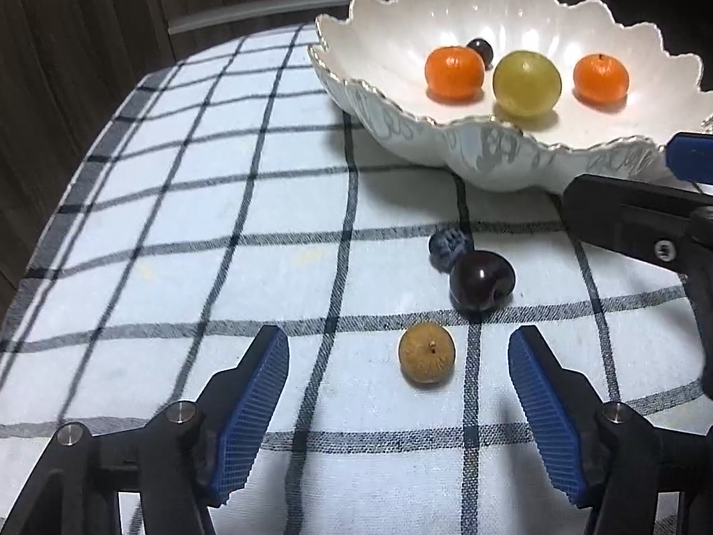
### Before grasping, the arm should get the white scalloped bowl @ (496, 166) into the image centre. Should the camera yaw left or right? Answer in JSON.
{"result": "right"}

### Where would the dark cherry @ (482, 282) land, bottom or top, once the image is given a quarter-turn clockwise? Answer in JSON.
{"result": "bottom"}

### Suppose a radar at the camera lens pinged once. Would the echo off the green fruit @ (527, 83) arrive after the echo off the tan round fruit @ (426, 353)? Answer in JSON.
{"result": "yes"}

### Suppose a robot drags the white scalloped bowl @ (496, 166) a little to the right. Relative to the image, is that toward the centre or away from the centre? Answer in JSON.
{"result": "away from the centre"}

